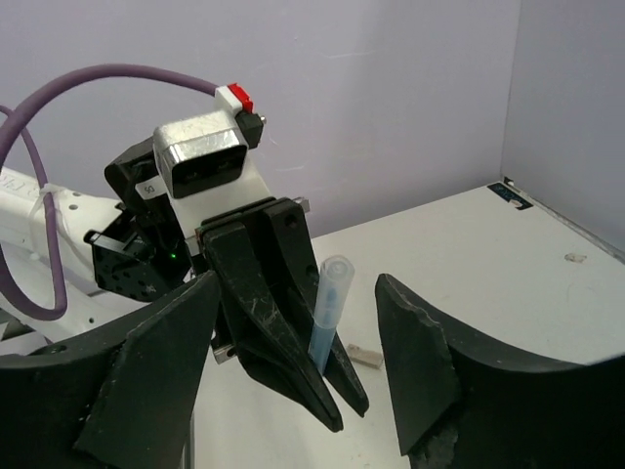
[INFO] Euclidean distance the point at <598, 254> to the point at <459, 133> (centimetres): 34.7
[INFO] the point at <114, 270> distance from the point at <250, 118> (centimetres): 19.8
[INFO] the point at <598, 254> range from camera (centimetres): 63.1
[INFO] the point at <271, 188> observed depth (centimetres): 76.9
